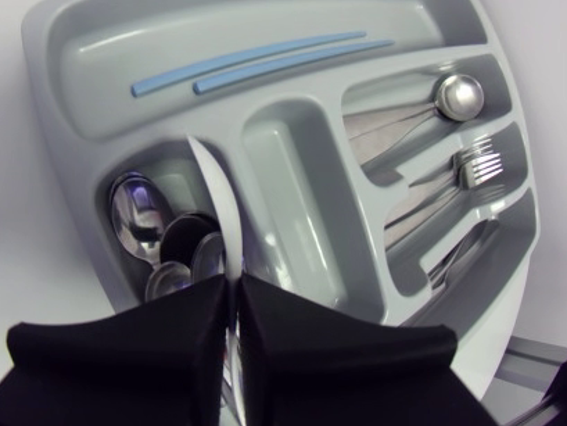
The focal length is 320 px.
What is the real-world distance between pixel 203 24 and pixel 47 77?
3.78 inches

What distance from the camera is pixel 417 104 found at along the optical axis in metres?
0.234

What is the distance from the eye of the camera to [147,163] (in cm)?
13.1

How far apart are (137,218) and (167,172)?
1.23 inches

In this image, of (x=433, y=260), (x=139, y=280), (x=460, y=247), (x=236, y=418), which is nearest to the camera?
(x=139, y=280)

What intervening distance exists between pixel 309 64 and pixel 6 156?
18.6 centimetres

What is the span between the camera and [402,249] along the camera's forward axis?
0.218 meters

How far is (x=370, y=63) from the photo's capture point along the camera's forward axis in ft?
0.493

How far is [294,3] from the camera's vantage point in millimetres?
184

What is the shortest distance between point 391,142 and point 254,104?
12.9 cm

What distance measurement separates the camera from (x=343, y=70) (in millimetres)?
143

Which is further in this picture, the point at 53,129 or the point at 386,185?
the point at 386,185

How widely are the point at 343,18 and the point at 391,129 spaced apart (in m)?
0.092

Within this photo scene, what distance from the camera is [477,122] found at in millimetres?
235

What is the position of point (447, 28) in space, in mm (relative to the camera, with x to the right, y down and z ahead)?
(176, -182, 251)

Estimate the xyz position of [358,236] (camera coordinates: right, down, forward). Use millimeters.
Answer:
(38, 12, 157)

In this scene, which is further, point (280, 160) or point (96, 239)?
point (280, 160)

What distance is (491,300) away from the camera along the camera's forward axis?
216mm

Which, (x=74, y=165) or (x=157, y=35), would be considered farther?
(x=157, y=35)

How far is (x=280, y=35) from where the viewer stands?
180 millimetres

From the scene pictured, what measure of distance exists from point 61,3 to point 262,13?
0.406ft

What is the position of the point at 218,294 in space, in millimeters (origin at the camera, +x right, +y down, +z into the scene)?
(-17, 22, 80)

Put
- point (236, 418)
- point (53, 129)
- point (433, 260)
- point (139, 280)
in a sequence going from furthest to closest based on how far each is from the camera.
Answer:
1. point (433, 260)
2. point (236, 418)
3. point (139, 280)
4. point (53, 129)
